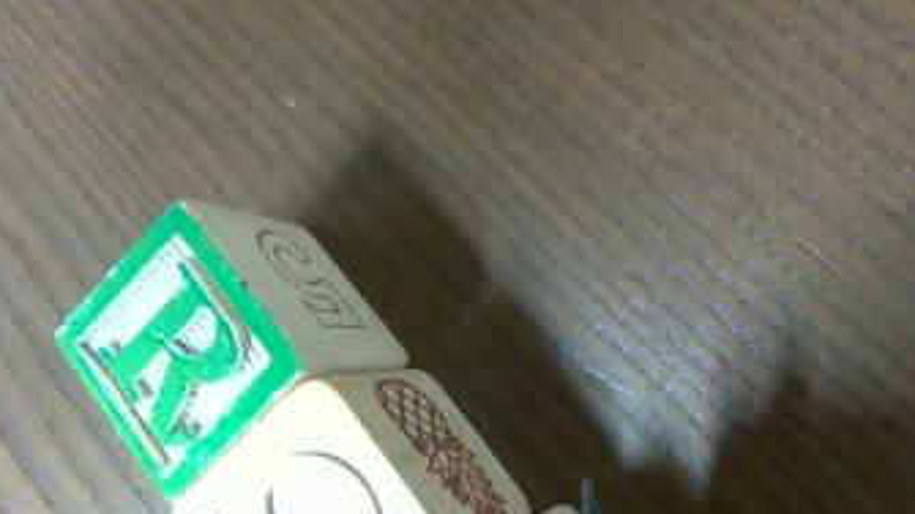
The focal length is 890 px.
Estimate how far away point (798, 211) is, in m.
0.12
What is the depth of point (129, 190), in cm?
15.6
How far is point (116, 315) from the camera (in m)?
0.12
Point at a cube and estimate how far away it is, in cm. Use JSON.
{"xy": [225, 315], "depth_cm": 11.3}
